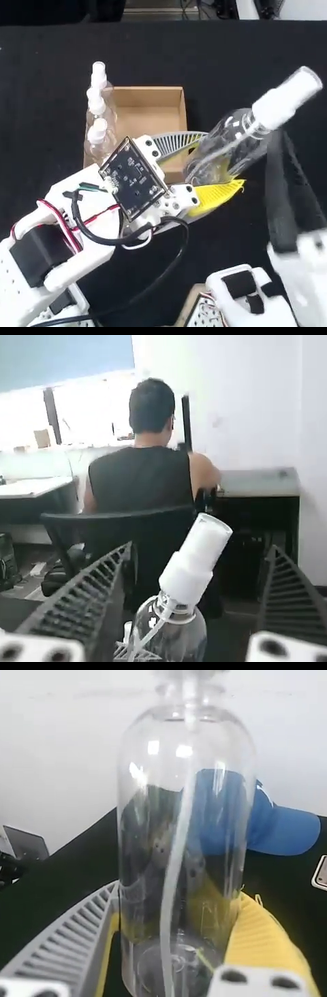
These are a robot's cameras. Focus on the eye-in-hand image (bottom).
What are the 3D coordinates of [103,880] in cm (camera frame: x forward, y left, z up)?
(51.6, 10.1, -7.8)

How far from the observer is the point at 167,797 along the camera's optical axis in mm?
94

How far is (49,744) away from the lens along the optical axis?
86.4 cm

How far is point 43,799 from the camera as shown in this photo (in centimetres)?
101.8

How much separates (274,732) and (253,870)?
0.845 feet

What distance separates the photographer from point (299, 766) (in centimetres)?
58.0

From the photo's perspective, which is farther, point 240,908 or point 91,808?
point 91,808

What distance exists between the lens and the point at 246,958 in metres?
0.088

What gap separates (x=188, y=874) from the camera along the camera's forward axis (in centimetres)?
10.1

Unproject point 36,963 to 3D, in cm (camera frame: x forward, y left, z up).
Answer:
(8.3, 3.4, -3.5)

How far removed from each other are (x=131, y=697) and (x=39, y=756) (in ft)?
1.311

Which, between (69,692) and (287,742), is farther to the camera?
(69,692)

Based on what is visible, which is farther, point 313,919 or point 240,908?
point 313,919

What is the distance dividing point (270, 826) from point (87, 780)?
0.552 meters

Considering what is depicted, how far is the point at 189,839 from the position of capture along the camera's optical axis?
97 millimetres

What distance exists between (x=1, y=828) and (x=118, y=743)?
0.803 metres

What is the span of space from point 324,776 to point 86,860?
0.458m

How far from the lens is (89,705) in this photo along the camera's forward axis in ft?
2.371

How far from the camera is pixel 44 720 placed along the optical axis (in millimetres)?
819

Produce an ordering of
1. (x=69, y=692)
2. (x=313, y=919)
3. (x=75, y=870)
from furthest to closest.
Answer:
1. (x=69, y=692)
2. (x=75, y=870)
3. (x=313, y=919)

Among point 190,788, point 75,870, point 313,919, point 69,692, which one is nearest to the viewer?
point 190,788

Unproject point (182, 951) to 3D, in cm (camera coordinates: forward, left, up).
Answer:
(10.8, -0.6, -4.1)

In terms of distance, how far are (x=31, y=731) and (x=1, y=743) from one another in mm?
174
